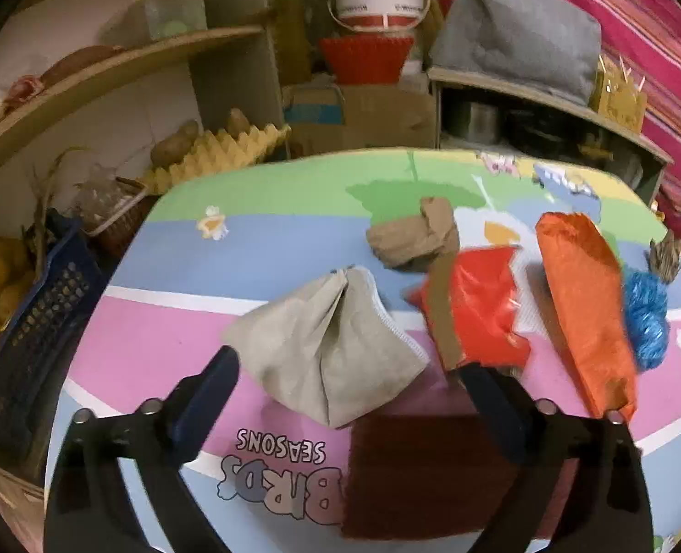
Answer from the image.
Q1. Tell me the distance between the camera and point 237,149.
A) 0.53 metres B) 1.02 metres
A1. A)

Q2. Let me know the depth of the crumpled grey paper bag @ 330,346.
A) 0.14 metres B) 0.22 metres
A2. A)

Q3. How much further from the lens than the dark red sheet @ 422,474 is the brown paper wad @ 412,243?
A) 0.29 metres B) 0.15 metres C) 0.55 metres D) 0.08 metres
A3. D)

Q4. Which is closer to the camera if you compare point 262,411 and point 395,510?
A) point 262,411 B) point 395,510
A4. B)

Q5. what is distance of the red wrapper @ 481,309 to the camera
A) 0.19 metres B) 0.32 metres C) 0.12 metres D) 0.07 metres
A5. C)

Q6. Tell me if point 238,71 is beyond 0.29 metres from the camera.
A) Yes B) No
A6. A)

Q7. How far apart are the brown paper wad @ 412,243 and the orange wrapper @ 587,309 in real space, point to point?
A) 0.58 metres B) 0.27 metres C) 0.06 metres D) 0.12 metres
A7. D)

